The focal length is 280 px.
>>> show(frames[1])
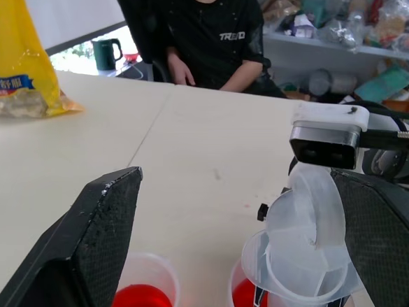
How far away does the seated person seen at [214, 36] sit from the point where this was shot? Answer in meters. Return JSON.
{"result_m": 0.985}
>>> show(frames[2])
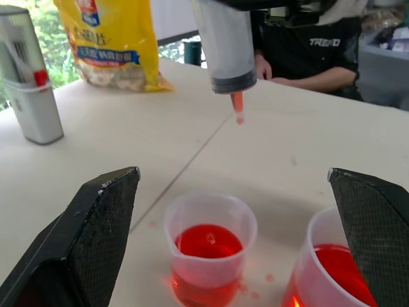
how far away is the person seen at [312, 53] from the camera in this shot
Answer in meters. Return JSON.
{"result_m": 0.987}
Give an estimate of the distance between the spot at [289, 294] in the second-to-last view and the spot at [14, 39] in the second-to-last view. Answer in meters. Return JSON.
{"result_m": 0.536}
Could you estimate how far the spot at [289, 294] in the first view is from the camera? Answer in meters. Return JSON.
{"result_m": 0.159}
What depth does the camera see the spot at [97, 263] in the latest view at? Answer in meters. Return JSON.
{"result_m": 0.067}
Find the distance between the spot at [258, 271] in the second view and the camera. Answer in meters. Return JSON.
{"result_m": 0.281}
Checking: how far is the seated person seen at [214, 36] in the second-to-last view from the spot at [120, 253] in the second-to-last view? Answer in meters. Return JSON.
{"result_m": 1.012}
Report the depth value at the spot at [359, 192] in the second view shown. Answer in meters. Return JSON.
{"result_m": 0.081}
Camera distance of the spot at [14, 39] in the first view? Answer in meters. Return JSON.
{"result_m": 0.450}
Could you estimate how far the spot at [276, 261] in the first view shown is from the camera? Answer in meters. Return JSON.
{"result_m": 0.173}
